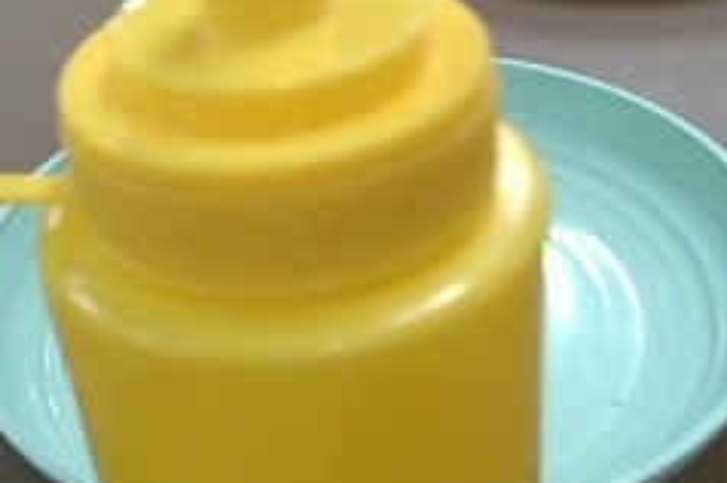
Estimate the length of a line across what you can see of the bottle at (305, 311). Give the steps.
True size ≈ 4.4 cm
Opposite edges: (73, 383), (546, 237)
Size in the image = √((546 − 73)² + (383 − 237)²) = 495 px
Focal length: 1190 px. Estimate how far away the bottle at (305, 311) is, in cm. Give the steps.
Depth = focal length × true size / size in the image = 1190 × 4.4 / 495 = 10.6 cm
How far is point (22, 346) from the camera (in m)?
0.28
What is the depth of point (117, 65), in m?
0.09
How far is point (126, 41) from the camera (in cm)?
9.5
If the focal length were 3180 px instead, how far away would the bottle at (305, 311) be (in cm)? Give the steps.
Depth = focal length × true size / size in the image = 3180 × 4.4 / 495 = 28.3 cm
